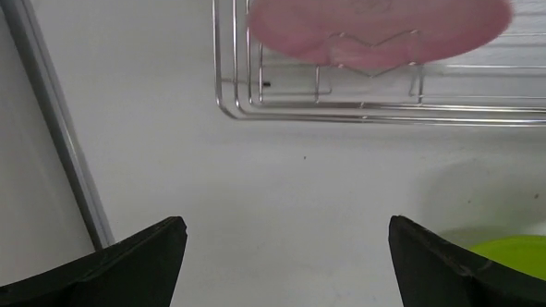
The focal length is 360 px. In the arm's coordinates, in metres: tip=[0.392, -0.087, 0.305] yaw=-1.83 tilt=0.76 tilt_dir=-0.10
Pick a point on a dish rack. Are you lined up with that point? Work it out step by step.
Dish rack: pixel (528, 79)
Where the gripper would land if lowered straight down: (331, 163)
Offset right in the picture ≈ 0.207 m
Offset up in the picture ≈ 0.089 m
Picture right, in the arm's axes = (cos(yaw), sin(yaw)) = (cos(-1.83), sin(-1.83)) = (-0.256, -0.967)
Picture up, in the arm's axes = (-sin(yaw), cos(yaw)) = (0.967, -0.256)
Move = offset right · picture right + offset up · picture up = 0.207 · (-0.256, -0.967) + 0.089 · (0.967, -0.256) = (0.033, -0.223) m
Target = tip + move = (0.392, -0.087) + (0.033, -0.223) = (0.425, -0.310) m
Length of the move = √(0.033² + (-0.223)²) = 0.225 m
Lined up (within 0.02 m)? 0.225 ≥ 0.02, so no
